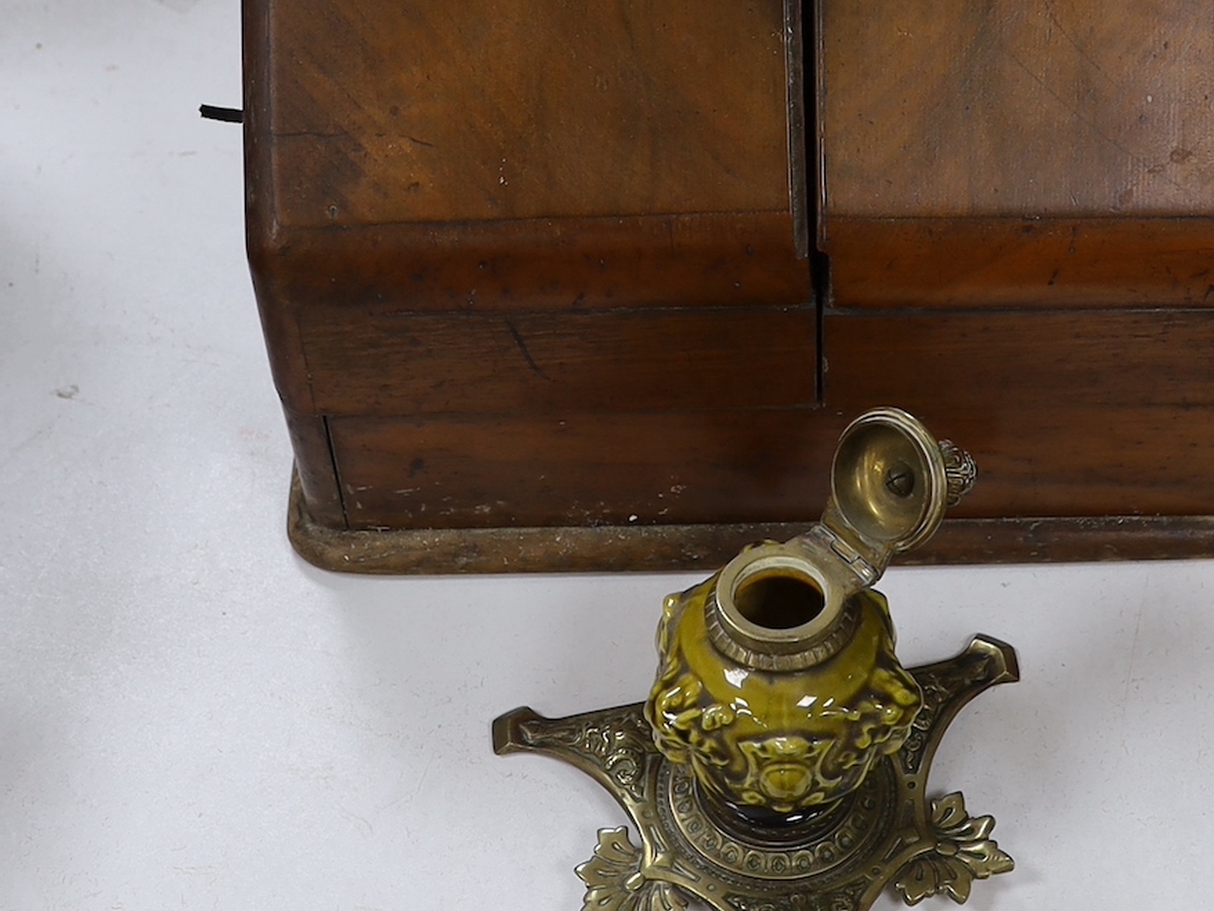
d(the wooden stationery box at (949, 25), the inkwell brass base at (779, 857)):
28.0 cm
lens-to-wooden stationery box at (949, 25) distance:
99.7 cm
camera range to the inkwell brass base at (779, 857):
98.5 cm
